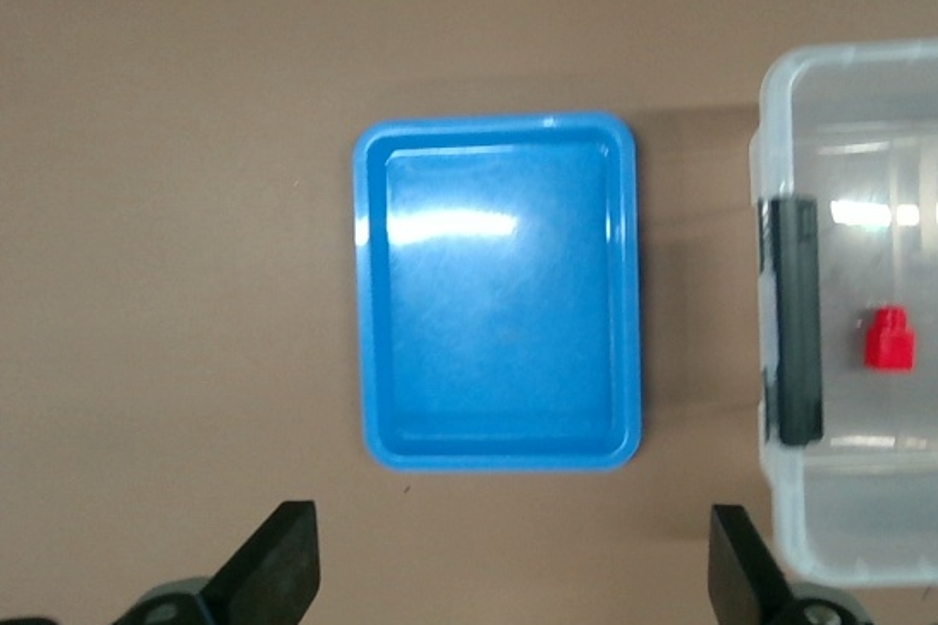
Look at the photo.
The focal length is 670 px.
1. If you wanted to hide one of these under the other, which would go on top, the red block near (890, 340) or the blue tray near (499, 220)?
the blue tray
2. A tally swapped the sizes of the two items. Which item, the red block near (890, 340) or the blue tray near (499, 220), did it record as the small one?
the blue tray
